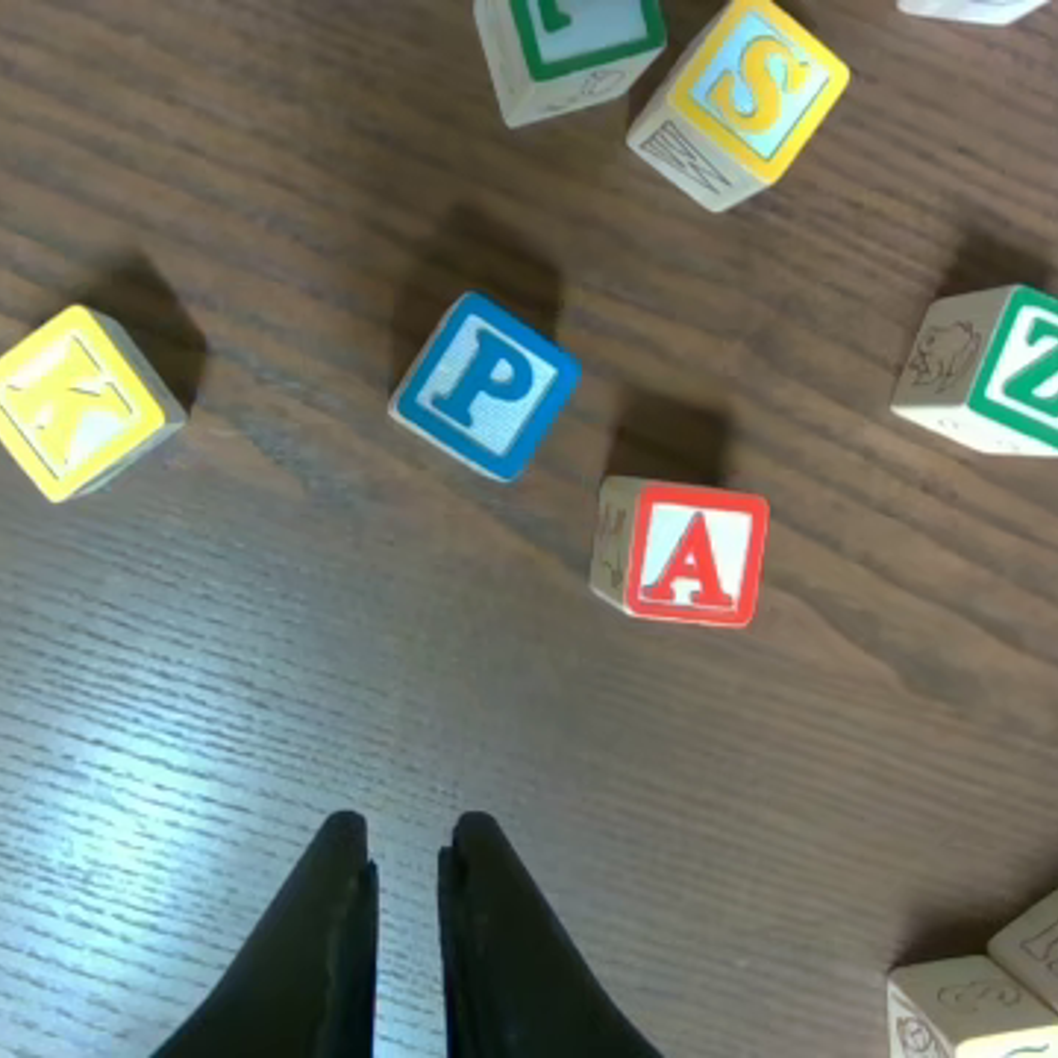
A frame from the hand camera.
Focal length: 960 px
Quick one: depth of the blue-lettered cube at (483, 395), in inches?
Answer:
7.9 inches
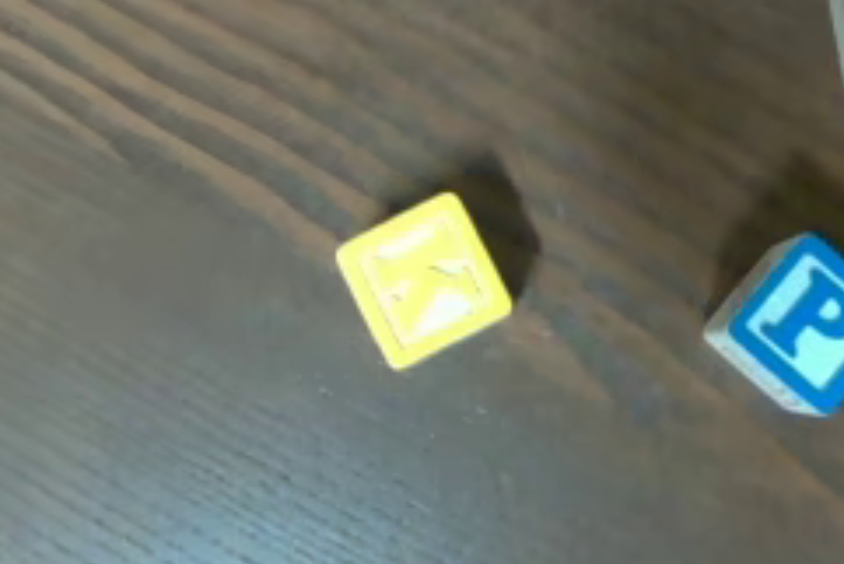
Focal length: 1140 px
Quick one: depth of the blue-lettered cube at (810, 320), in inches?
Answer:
9.9 inches
